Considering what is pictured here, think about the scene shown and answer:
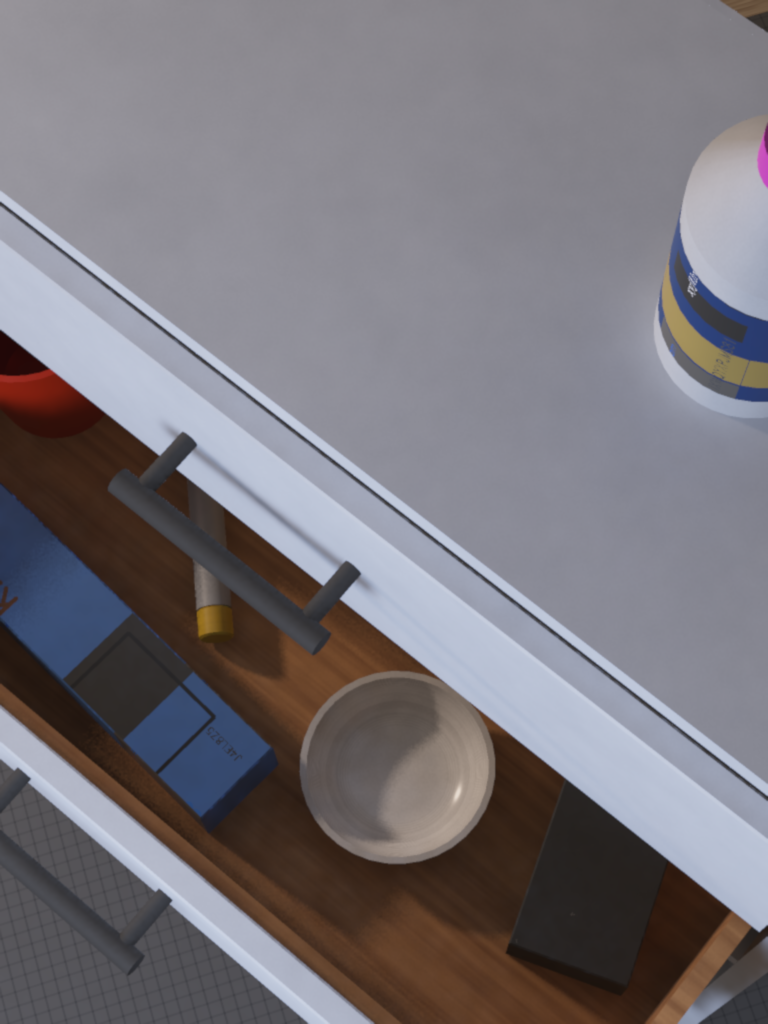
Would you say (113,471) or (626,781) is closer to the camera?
(626,781)

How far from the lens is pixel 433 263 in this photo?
0.723m

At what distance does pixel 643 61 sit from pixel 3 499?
1.222 ft

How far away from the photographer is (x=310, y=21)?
0.757m

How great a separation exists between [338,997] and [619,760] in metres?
0.158

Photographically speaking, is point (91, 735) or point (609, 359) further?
point (91, 735)

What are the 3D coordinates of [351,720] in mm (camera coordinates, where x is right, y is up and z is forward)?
(-15, -96, 939)

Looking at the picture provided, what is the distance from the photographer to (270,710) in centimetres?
95.1

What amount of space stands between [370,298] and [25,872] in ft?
1.003

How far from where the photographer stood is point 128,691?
3.010ft

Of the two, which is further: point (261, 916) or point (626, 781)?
point (261, 916)

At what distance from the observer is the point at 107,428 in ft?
3.276

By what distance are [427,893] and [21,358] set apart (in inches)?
12.90

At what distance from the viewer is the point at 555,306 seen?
71.7 centimetres

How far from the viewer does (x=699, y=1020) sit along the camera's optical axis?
1.102m

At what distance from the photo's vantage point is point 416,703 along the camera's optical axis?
940 mm

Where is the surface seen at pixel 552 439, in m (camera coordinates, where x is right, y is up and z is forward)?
(0.058, 0.025, 0.701)

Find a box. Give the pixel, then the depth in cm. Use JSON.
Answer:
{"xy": [588, 896], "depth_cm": 88.5}
